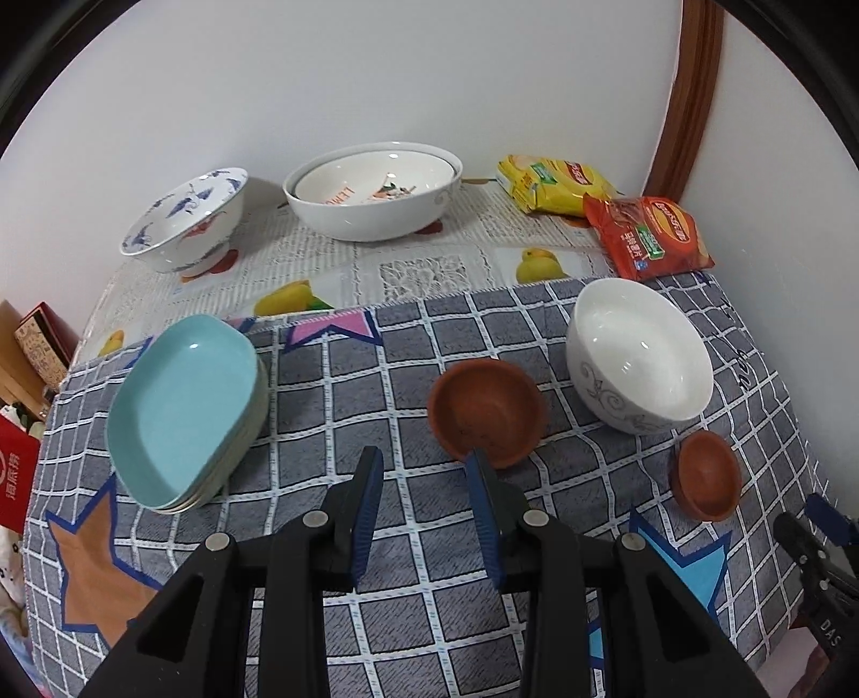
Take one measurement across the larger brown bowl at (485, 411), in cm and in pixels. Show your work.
True size ≈ 7.3 cm
Edges: (428, 398), (545, 425)
Size in the image = √((545 − 428)² + (425 − 398)²) = 120 px
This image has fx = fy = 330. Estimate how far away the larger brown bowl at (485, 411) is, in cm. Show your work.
Distance from the camera = focal length × true size / size in the image = 330 × 7.3 / 120 = 20.1 cm
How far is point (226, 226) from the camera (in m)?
0.288
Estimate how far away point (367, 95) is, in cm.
30.6
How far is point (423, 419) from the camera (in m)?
0.219
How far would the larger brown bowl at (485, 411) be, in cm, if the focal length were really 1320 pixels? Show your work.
Distance from the camera = focal length × true size / size in the image = 1320 × 7.3 / 120 = 80.3 cm
